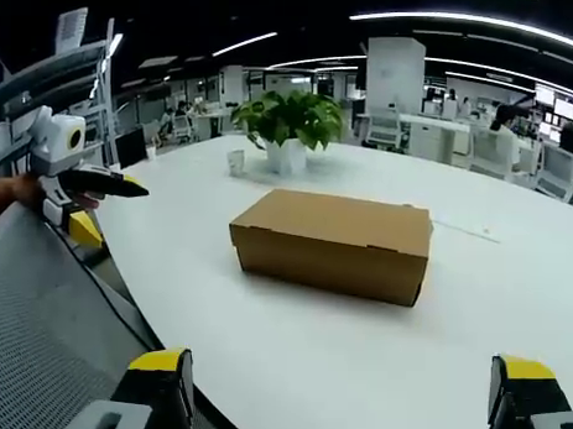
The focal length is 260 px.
distance from camera to the point at [310, 57]: 5.25 meters
distance from camera to the point at [168, 303]: 0.38 meters
distance from camera to the point at [272, 407]: 0.22 meters
distance from camera to the point at [389, 124]: 3.09 meters
